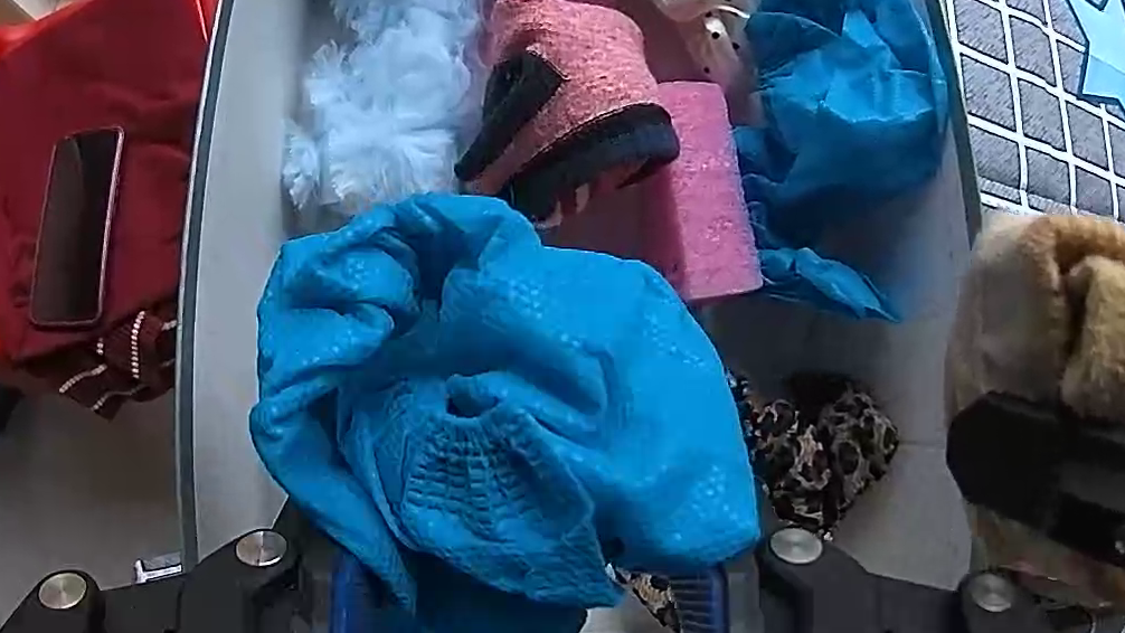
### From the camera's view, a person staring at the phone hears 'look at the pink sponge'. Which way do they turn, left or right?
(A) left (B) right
B

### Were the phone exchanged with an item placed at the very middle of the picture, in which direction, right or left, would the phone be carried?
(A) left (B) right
B

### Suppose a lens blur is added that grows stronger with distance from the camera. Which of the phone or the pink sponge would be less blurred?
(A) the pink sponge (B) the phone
A

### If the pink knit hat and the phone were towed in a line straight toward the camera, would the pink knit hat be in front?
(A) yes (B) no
A

